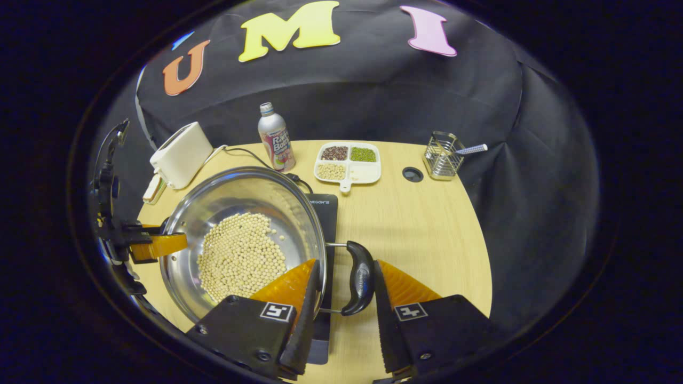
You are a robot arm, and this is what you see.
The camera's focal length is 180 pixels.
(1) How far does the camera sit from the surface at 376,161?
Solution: 41.5 cm
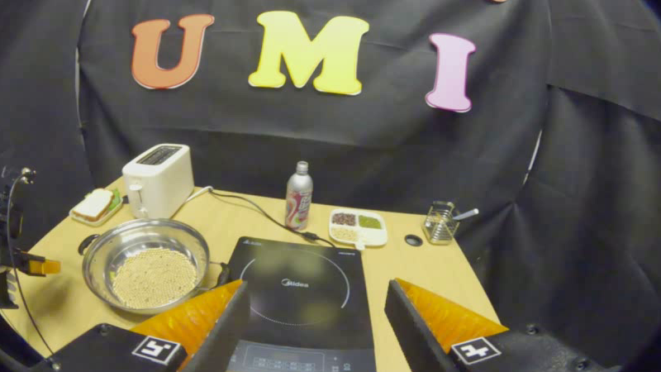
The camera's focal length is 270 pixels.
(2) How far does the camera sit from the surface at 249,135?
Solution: 86.8 cm
